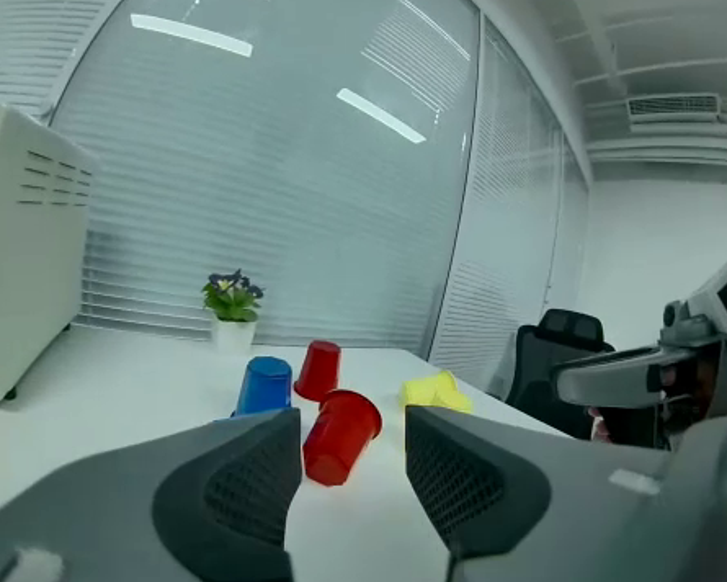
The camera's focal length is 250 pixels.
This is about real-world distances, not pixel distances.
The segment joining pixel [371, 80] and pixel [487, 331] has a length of 41 inches.
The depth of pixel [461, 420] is 3 inches.
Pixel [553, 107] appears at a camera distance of 46 inches.
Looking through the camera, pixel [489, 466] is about 2 inches away.
